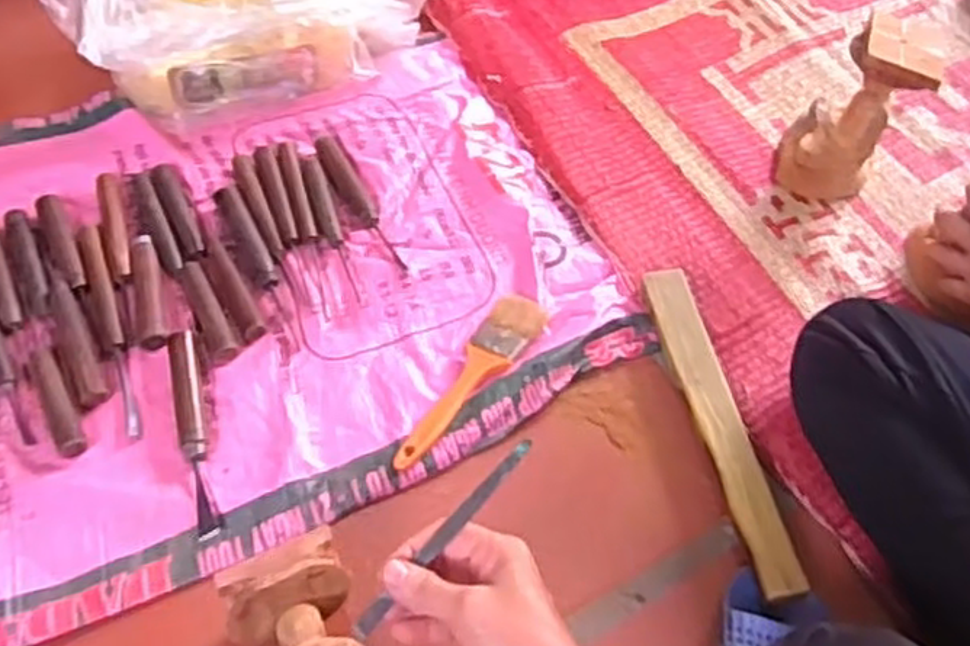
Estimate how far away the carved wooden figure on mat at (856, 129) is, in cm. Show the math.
Opposite edges: (923, 27), (795, 202)
Real size ≈ 20.7 cm
Apparent size = √((923 - 795)² + (202 - 27)²) = 217 px
Focal length ≈ 940 px
Depth = focal length · real size / apparent size = 940 · 20.7 / 217 = 89.7 cm
